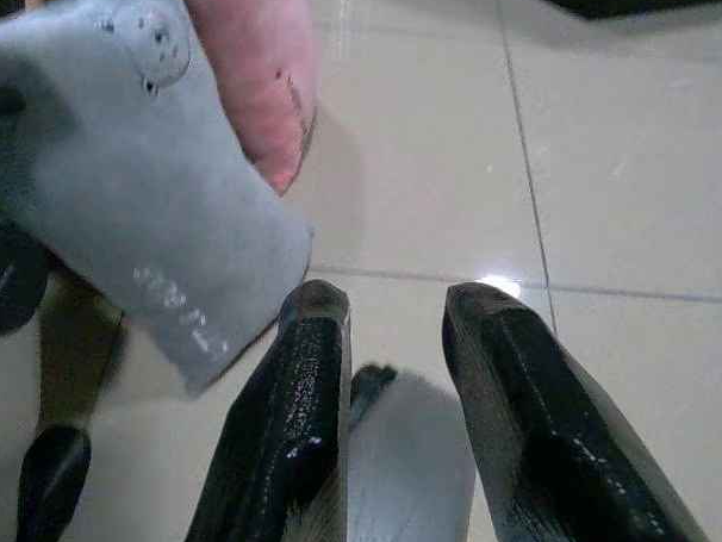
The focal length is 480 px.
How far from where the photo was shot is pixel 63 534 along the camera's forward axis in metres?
0.49

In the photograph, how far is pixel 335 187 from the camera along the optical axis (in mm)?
713

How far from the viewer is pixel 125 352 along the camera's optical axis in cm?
59.2

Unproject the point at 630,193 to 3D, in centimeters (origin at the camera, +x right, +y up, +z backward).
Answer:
(42.6, 12.2, -76.1)

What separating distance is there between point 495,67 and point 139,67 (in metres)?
0.65

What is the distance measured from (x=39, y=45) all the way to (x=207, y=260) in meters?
0.22

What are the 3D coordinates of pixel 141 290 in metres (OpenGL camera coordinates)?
(-0.209, -0.018, -0.459)

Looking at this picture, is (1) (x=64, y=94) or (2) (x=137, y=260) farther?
(2) (x=137, y=260)

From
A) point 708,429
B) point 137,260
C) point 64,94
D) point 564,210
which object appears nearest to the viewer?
point 64,94

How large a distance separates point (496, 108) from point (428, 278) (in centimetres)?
34.8

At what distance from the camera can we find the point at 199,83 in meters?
0.44

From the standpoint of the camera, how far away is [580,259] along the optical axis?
689 mm

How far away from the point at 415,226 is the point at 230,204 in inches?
11.62

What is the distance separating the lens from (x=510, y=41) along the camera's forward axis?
2.892 feet

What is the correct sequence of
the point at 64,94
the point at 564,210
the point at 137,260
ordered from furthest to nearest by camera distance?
the point at 564,210 → the point at 137,260 → the point at 64,94

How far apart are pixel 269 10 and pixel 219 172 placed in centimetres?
20.3

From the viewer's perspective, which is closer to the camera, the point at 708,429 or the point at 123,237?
the point at 123,237

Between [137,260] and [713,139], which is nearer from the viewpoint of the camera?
[137,260]

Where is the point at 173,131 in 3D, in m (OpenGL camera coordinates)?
(-0.163, 0.121, -0.418)

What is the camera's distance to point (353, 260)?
65.9 cm

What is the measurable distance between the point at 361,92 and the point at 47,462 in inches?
26.39

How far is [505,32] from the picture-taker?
35.13 inches

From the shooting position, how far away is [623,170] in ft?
2.55
